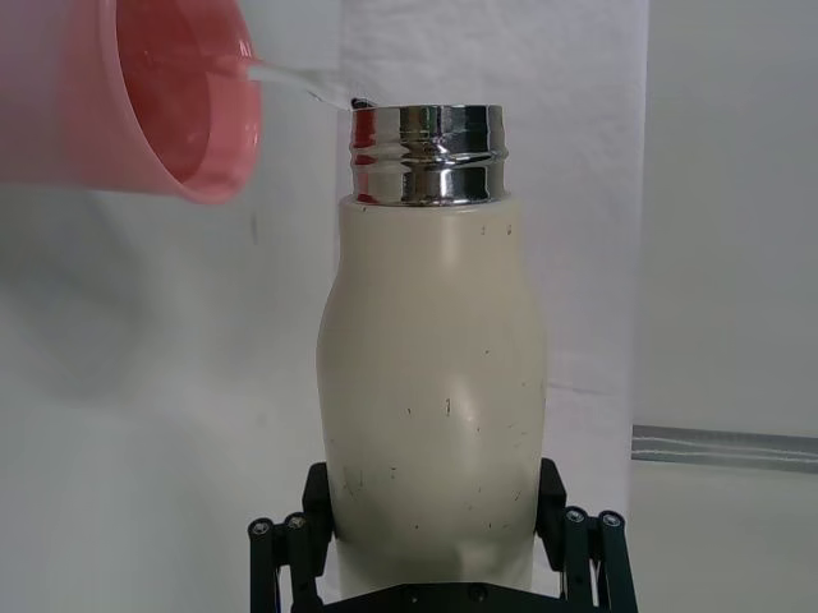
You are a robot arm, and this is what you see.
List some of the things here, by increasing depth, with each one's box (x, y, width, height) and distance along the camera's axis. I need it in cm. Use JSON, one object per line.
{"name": "pink plastic cup", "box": [0, 0, 261, 204], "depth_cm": 11.0}
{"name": "white paper sheet", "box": [341, 0, 306, 511], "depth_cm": 51.4}

